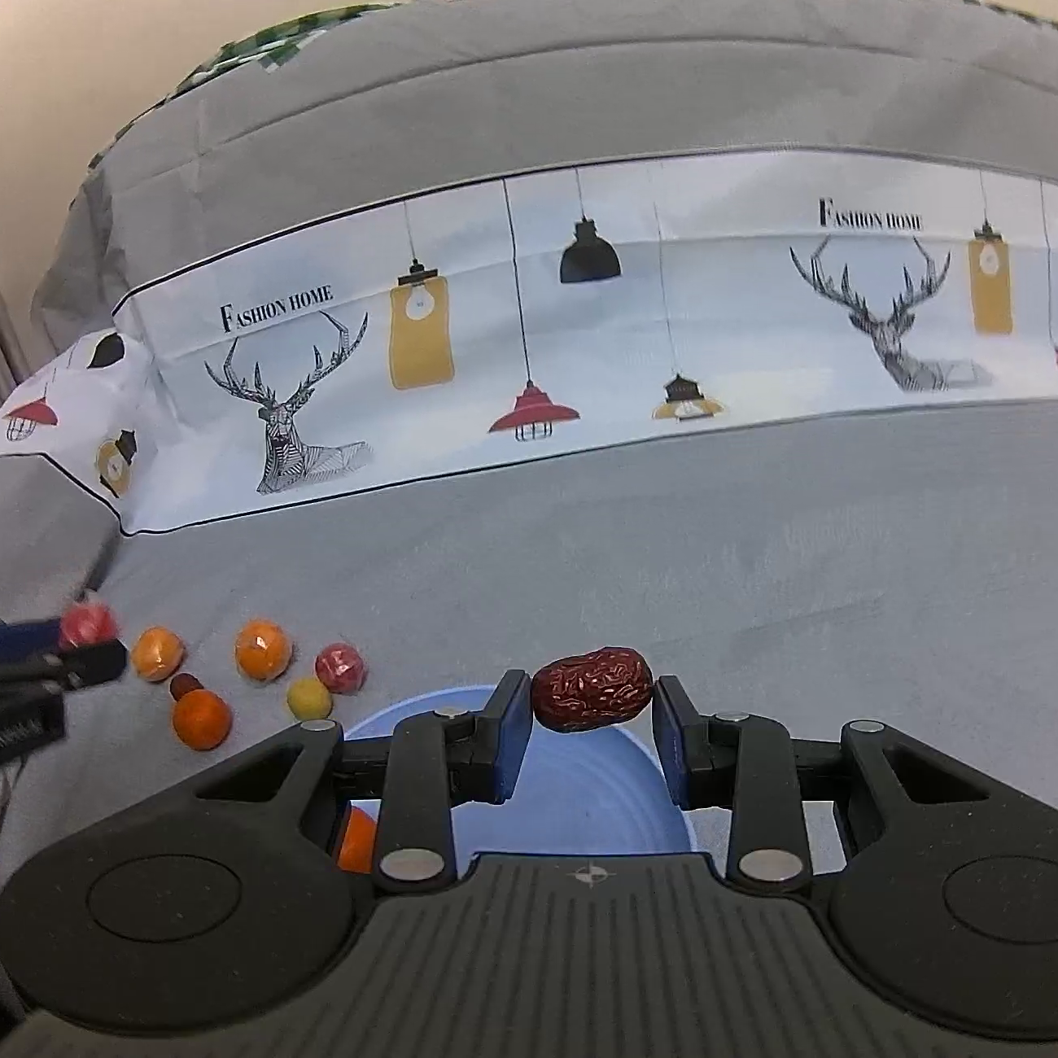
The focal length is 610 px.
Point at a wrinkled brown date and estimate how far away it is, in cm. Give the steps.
Location: (600, 688)
Edges: (583, 655), (600, 726)
Size in pixels = sqrt((600 - 583)**2 + (726 - 655)**2) = 73 px
Physical size ~ 1.8 cm
Depth = focal length * physical size / size in pixels = 610 * 1.8 / 73 = 15.0 cm
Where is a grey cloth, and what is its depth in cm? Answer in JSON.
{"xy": [415, 97], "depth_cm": 44.3}
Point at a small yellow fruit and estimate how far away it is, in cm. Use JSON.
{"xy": [306, 696], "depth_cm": 31.4}
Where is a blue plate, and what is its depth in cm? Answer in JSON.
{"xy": [591, 791], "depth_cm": 26.4}
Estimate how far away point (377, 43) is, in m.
0.41
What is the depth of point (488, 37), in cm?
42.1
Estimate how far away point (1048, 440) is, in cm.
42.6
